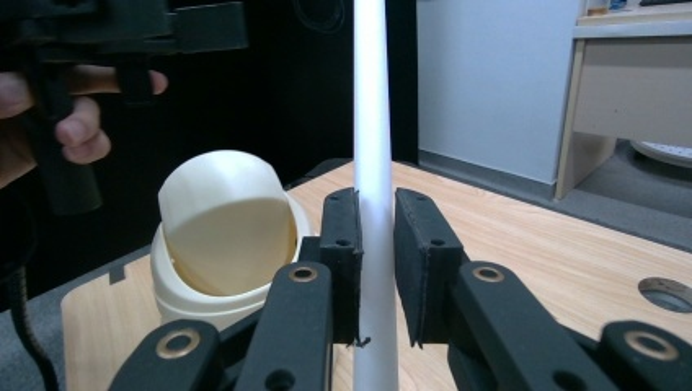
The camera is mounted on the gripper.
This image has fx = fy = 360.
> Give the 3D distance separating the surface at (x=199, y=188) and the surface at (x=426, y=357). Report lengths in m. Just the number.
0.256
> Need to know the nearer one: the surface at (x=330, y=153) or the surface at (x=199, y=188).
surface at (x=199, y=188)
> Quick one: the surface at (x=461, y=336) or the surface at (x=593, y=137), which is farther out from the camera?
surface at (x=593, y=137)
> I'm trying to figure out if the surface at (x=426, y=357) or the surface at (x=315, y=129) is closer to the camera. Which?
surface at (x=426, y=357)
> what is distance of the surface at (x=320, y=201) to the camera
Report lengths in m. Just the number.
0.643
